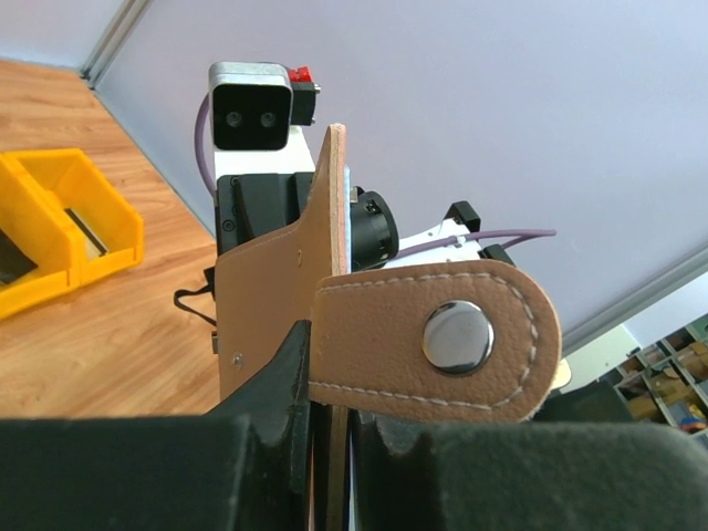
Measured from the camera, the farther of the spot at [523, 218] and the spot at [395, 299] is the spot at [523, 218].
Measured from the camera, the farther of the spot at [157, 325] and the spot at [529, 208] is the spot at [529, 208].
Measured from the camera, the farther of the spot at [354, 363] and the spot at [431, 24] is the spot at [431, 24].
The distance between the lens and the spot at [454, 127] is 829 millimetres.
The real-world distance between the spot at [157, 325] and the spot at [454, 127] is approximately 579 millimetres.
